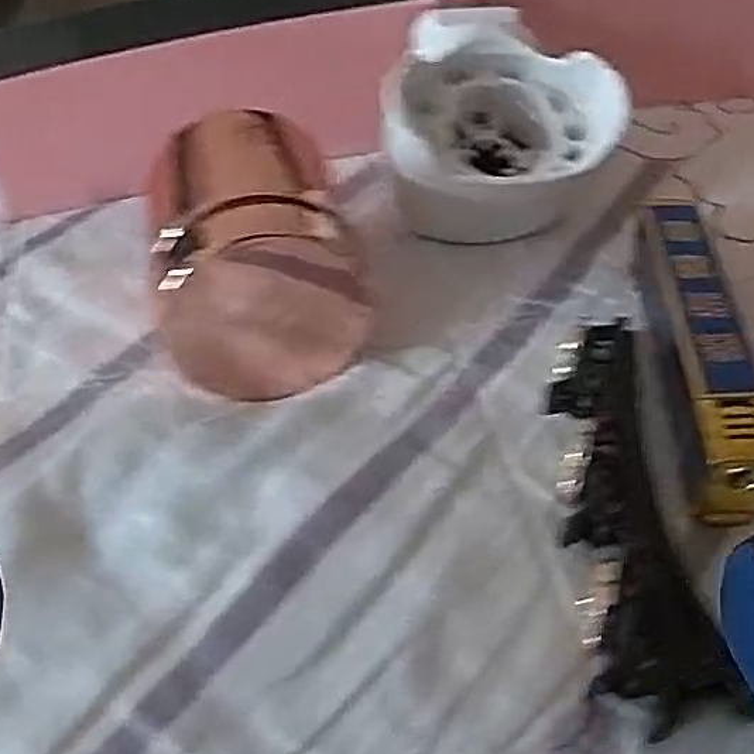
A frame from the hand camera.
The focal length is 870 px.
Reading the picture like a line of English text, which of the black toothed plastic strip or the rose-gold metal cylinder at column 256, row 271 would you reach first? Answer: The rose-gold metal cylinder
Which half, bottom or top, does the long blue-and-yellow carton at column 715, row 370 occupy after the frame is given a three-quarter turn clockwise? Answer: Top
Should I advise someone starting from the rose-gold metal cylinder at column 256, row 271 to search to the left in the image for the black toothed plastic strip? Answer: No
For someone behind the camera facing the same way, is the long blue-and-yellow carton at column 715, row 370 on their right-hand side? Answer: Yes
